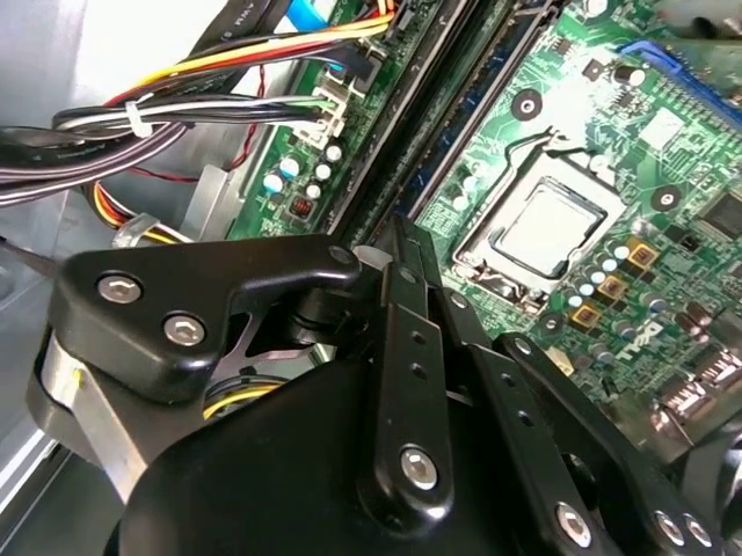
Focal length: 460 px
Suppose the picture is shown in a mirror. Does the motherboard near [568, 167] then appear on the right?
No
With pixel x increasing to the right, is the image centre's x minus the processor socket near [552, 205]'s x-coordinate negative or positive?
Negative
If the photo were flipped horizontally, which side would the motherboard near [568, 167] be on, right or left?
Left
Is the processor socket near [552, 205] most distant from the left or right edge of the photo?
Left
